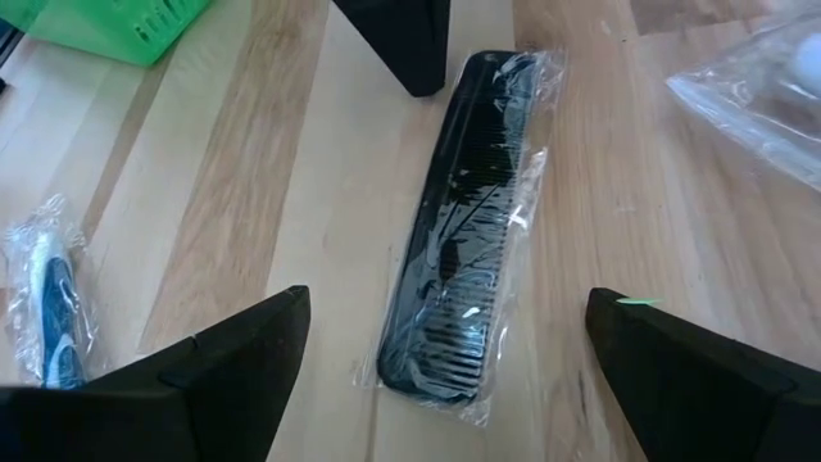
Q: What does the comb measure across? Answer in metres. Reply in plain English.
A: For the comb, the width is 0.037 meters.
